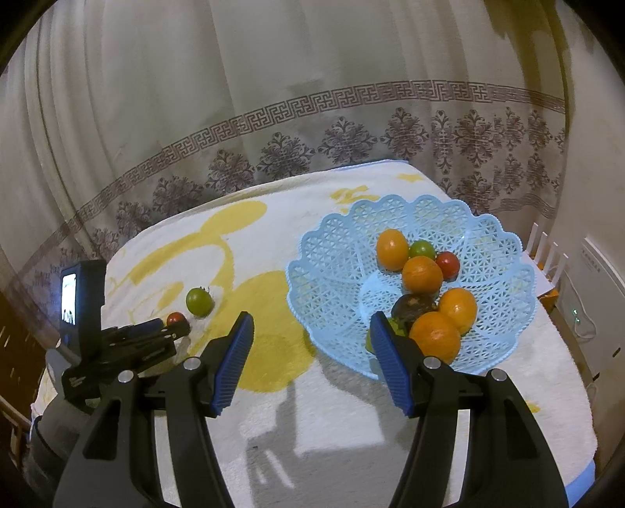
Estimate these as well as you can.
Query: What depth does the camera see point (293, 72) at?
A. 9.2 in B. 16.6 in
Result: B
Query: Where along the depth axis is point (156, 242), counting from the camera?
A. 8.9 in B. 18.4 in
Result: B
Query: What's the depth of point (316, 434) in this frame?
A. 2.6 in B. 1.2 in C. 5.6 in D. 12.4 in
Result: C
